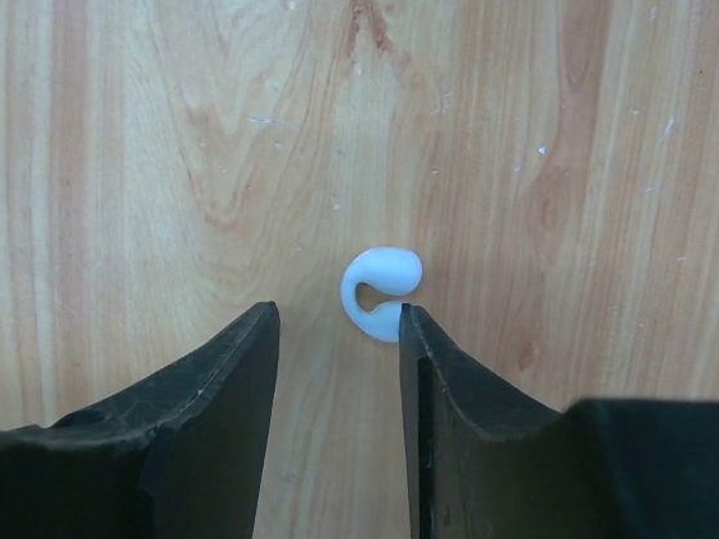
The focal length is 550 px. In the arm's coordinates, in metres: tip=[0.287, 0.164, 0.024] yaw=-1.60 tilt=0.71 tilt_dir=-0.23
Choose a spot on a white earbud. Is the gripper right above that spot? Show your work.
White earbud: pixel (388, 268)
Where the gripper would land: (327, 308)
Error right in the picture ≈ 0.018 m
Error up in the picture ≈ 0.012 m
Picture right, in the arm's axes = (cos(yaw), sin(yaw)) = (cos(-1.60), sin(-1.60)) = (-0.029, -1.000)
Picture up, in the arm's axes = (-sin(yaw), cos(yaw)) = (1.000, -0.029)
Move = error right × picture right + error up × picture up = 0.018 × (-0.029, -1.000) + 0.012 × (1.000, -0.029) = (0.011, -0.018) m
Target = tip + move = (0.287, 0.164) + (0.011, -0.018) = (0.298, 0.146) m
Length of the move = √(0.011² + (-0.018)²) = 0.021 m
Lined up (within 0.02 m)? 0.021 ≥ 0.02, so no
